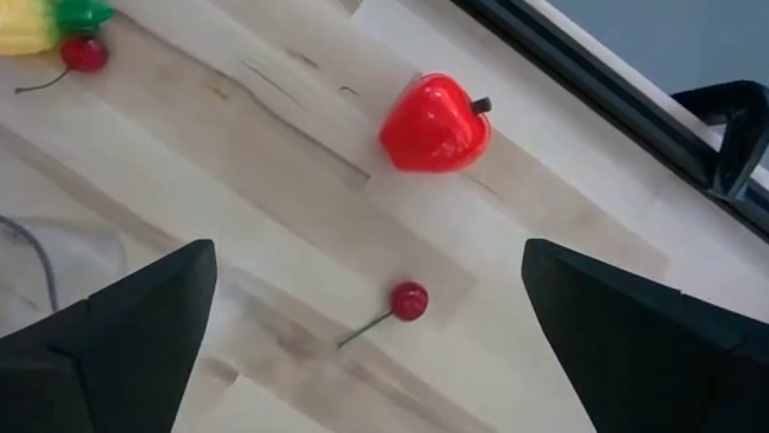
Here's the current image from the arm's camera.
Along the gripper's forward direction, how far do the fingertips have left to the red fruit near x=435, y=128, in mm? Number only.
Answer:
146
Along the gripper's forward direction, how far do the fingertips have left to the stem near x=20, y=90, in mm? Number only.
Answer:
167
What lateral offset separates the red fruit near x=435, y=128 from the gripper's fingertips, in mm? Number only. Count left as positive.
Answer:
-41
